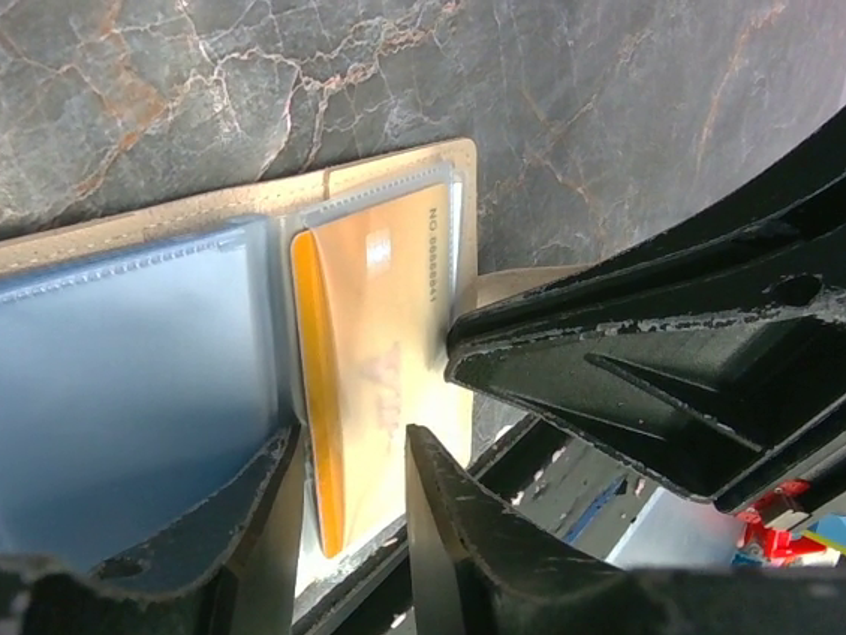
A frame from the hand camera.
- What lateral offset separates the gold card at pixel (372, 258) from the gripper's fingertips, in meters? Positive means right.
= 0.004
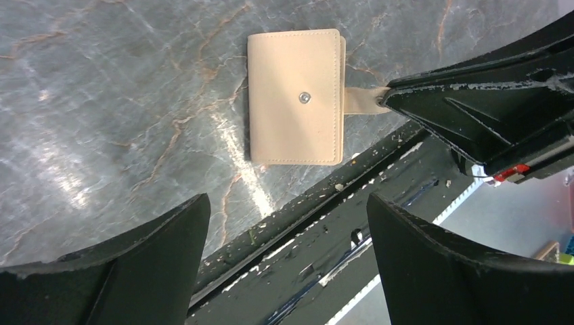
- What lateral offset separates the card holder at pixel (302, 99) from the gripper's fingertips, in meters? Use signs: + is right.
= 0.011
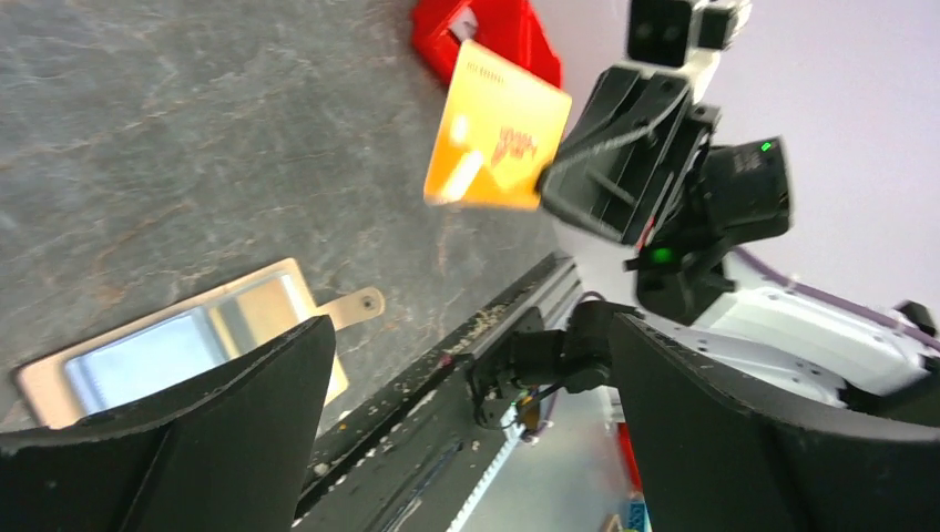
- What lateral offset separates the gold card from the gripper's fingertips, in meters? Count right as positive.
= 0.013
